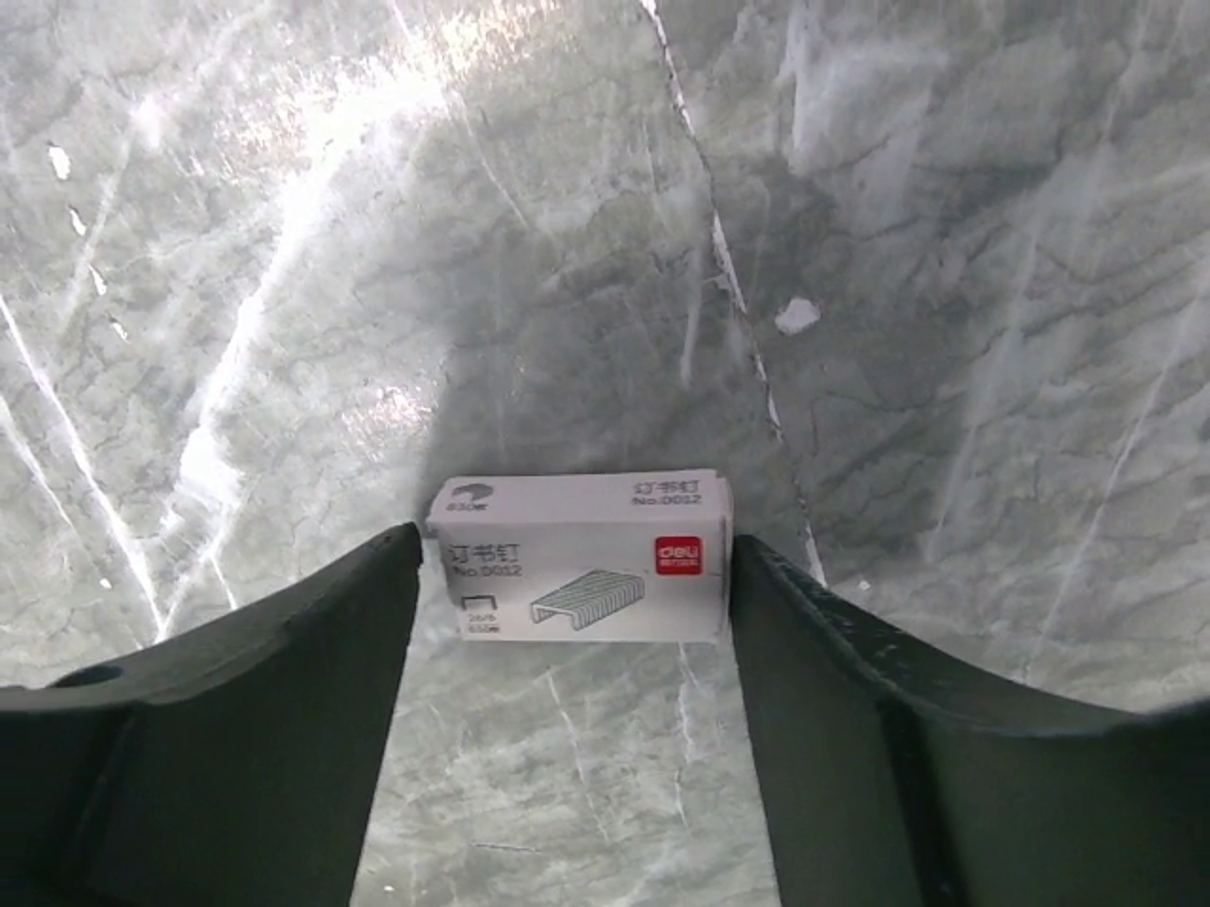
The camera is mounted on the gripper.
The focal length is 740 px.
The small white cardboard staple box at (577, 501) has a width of 3.2 cm.
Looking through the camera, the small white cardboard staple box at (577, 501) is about 13.5 cm away.
